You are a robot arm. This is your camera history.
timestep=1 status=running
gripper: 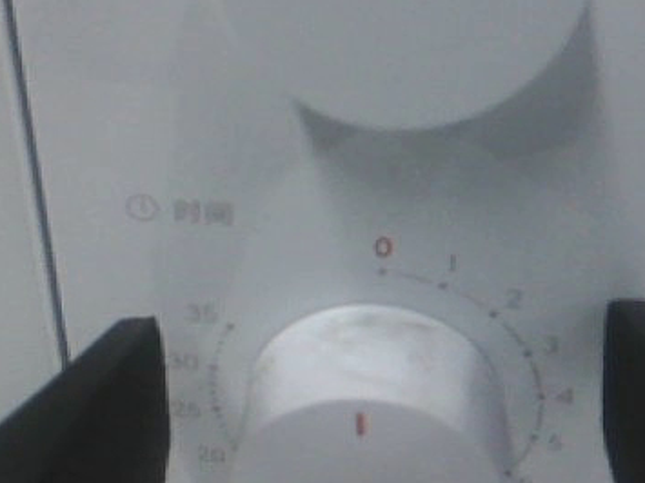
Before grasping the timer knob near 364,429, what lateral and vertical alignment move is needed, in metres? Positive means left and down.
(+0.002, +0.003)
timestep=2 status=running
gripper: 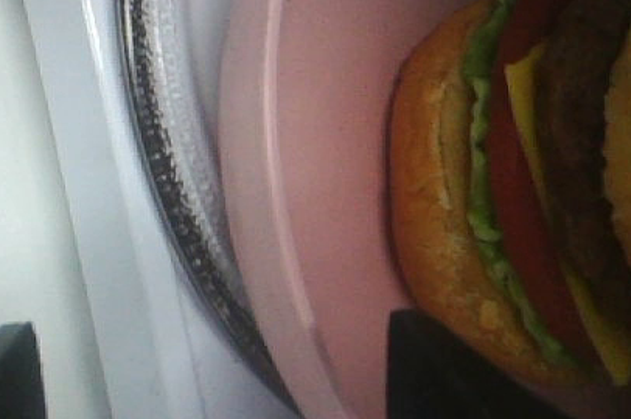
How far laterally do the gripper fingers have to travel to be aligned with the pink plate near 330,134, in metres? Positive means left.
-0.034
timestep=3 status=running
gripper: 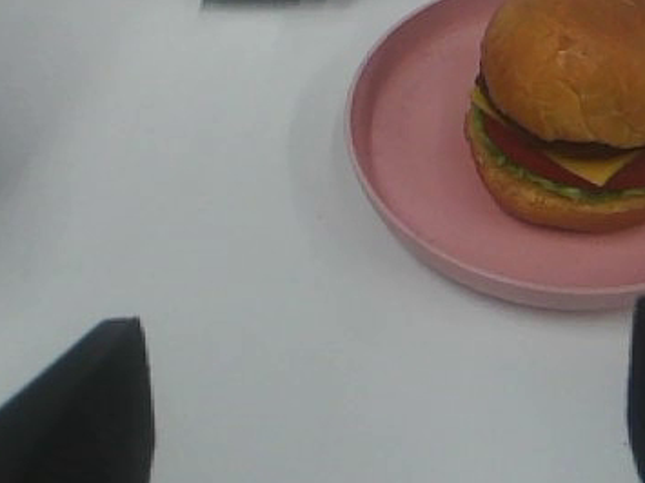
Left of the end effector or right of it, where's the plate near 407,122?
right
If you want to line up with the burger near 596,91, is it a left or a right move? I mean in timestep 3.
right
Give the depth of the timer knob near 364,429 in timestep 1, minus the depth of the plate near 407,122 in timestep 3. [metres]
-0.360
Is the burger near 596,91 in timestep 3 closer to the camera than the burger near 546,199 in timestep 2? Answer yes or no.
no
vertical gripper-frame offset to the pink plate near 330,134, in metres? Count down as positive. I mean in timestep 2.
-0.009
